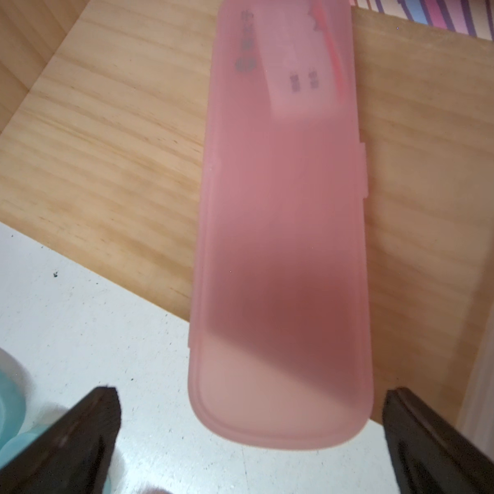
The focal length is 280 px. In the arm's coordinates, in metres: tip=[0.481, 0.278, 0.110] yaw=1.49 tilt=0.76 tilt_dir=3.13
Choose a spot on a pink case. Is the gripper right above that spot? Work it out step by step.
Pink case: pixel (281, 381)
Where the gripper would land: (260, 395)
Gap right in the picture ~ 0.009 m
Gap up in the picture ~ 0.005 m
Picture right, in the arm's axes = (cos(yaw), sin(yaw)) = (cos(1.49), sin(1.49)) = (0.081, 0.997)
Picture up, in the arm's axes = (-sin(yaw), cos(yaw)) = (-0.997, 0.081)
Move = gap right * picture right + gap up * picture up = 0.009 * (0.081, 0.997) + 0.005 * (-0.997, 0.081) = (-0.004, 0.009) m
New position = tip + move = (0.481, 0.278) + (-0.004, 0.009) = (0.477, 0.287) m
Length of the move = sqrt((-0.004)**2 + 0.009**2) = 0.010 m
Lined up (within 0.02 m)? 0.010 < 0.02, so yes
